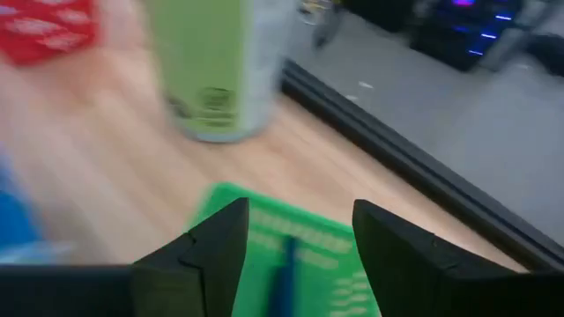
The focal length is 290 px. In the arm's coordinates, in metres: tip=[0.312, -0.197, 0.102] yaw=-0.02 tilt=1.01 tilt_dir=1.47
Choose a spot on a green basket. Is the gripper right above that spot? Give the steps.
Green basket: at (266, 236)
Where the gripper would land: (273, 283)
Gap right in the picture: about -0.008 m
Gap up in the picture: about 0.028 m
Picture right, in the arm's axes = (cos(yaw), sin(yaw)) = (cos(-0.02), sin(-0.02)) = (1.000, -0.020)
Picture up, in the arm's axes = (-sin(yaw), cos(yaw)) = (0.020, 1.000)
Move = gap right * picture right + gap up * picture up = -0.008 * (1.000, -0.020) + 0.028 * (0.020, 1.000) = (-0.007, 0.028) m
New position = tip + move = (0.312, -0.197) + (-0.007, 0.028) = (0.305, -0.169) m
Length of the move = sqrt((-0.007)^2 + 0.028^2) = 0.029 m
Lined up (within 0.02 m)? 0.029 >= 0.02, so no
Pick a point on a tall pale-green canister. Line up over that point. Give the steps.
Tall pale-green canister: at (211, 61)
Where the gripper would land: (273, 283)
Gap right in the picture: about -0.054 m
Gap up in the picture: about 0.122 m
Picture right, in the arm's axes = (cos(yaw), sin(yaw)) = (cos(-0.02), sin(-0.02)) = (1.000, -0.020)
Picture up, in the arm's axes = (-sin(yaw), cos(yaw)) = (0.020, 1.000)
Move = gap right * picture right + gap up * picture up = -0.054 * (1.000, -0.020) + 0.122 * (0.020, 1.000) = (-0.052, 0.123) m
New position = tip + move = (0.312, -0.197) + (-0.052, 0.123) = (0.260, -0.074) m
Length of the move = sqrt((-0.052)^2 + 0.123^2) = 0.134 m
Lined up already (within 0.02 m)? 0.134 >= 0.02, so no
